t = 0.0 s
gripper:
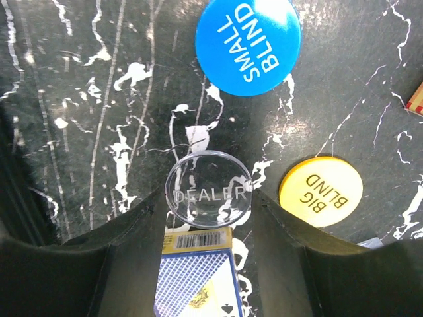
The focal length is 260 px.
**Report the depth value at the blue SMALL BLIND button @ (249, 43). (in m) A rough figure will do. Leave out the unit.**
0.12

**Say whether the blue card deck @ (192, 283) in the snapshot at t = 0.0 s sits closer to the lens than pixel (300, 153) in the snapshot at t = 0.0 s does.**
No

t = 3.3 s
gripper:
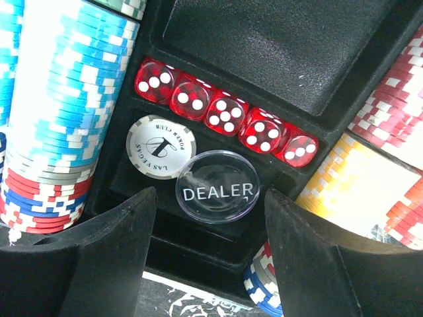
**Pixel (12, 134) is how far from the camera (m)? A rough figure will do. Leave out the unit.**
0.11

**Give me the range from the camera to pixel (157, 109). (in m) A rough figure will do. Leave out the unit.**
0.12

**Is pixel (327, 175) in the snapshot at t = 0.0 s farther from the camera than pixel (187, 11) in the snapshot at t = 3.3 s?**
Yes

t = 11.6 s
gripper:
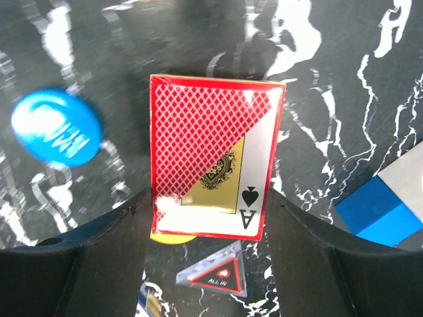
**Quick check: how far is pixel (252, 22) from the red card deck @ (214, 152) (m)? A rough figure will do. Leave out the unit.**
0.07

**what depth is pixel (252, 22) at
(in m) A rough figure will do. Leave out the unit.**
0.13

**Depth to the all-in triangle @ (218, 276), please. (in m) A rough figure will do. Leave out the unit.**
0.23

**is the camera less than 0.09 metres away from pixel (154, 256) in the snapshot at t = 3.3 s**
No

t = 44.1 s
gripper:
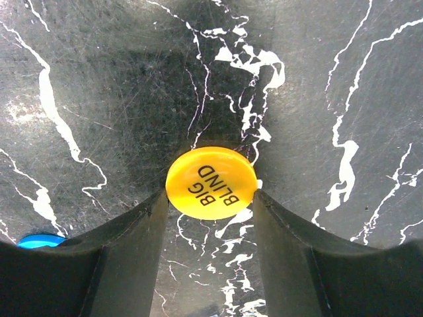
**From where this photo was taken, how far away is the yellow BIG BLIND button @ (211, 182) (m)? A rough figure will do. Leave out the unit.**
0.14

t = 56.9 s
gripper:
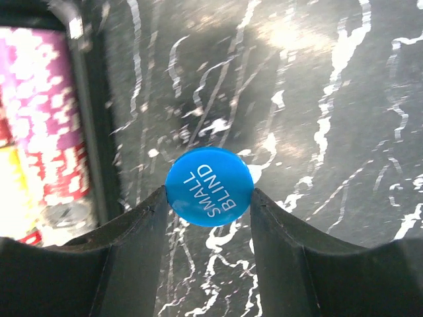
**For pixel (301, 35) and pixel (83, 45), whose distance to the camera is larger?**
pixel (301, 35)

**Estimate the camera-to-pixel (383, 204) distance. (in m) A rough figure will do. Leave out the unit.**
0.22

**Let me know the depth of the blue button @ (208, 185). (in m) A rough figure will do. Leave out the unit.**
0.14

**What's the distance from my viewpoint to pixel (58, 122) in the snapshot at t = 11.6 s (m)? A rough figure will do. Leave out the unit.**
0.15

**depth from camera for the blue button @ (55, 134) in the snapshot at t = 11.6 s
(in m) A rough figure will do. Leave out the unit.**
0.16

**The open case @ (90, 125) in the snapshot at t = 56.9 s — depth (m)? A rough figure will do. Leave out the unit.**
0.16

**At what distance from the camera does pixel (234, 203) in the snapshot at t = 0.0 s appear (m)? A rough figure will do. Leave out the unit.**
0.17

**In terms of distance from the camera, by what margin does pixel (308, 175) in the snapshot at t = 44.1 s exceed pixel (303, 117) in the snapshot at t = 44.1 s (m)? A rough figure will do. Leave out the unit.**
0.02

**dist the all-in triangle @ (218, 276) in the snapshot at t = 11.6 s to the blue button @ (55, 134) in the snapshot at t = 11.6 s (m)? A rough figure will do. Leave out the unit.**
0.17

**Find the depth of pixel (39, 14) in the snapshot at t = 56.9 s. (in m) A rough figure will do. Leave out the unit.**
0.13

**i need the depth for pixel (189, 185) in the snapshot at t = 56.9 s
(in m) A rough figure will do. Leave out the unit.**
0.14

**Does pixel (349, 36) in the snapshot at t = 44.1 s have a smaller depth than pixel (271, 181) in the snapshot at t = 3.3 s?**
Yes

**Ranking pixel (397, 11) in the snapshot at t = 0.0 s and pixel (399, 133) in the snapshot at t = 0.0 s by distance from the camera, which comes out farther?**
pixel (399, 133) in the snapshot at t = 0.0 s

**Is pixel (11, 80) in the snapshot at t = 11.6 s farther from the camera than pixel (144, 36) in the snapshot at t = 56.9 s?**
No

